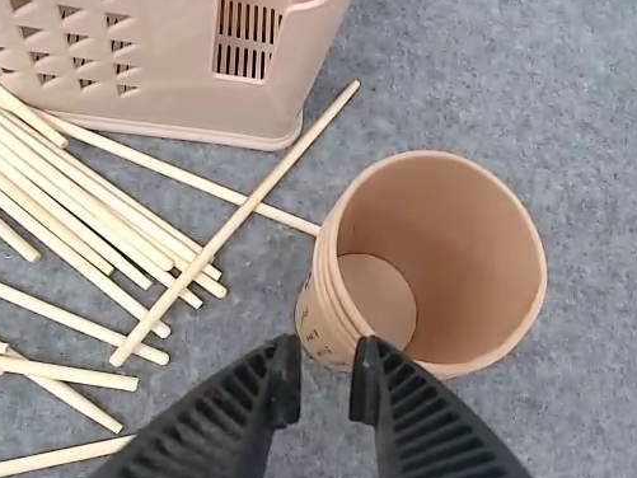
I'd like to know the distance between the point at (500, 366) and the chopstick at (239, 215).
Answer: ~15.4 centimeters
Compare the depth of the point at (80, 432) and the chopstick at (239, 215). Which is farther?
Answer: the chopstick at (239, 215)
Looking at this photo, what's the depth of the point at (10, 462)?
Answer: ~22.7 centimeters
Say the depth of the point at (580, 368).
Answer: ~30.2 centimeters
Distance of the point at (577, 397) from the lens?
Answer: ~29.6 centimeters
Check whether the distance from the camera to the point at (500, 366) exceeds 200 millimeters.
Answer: yes
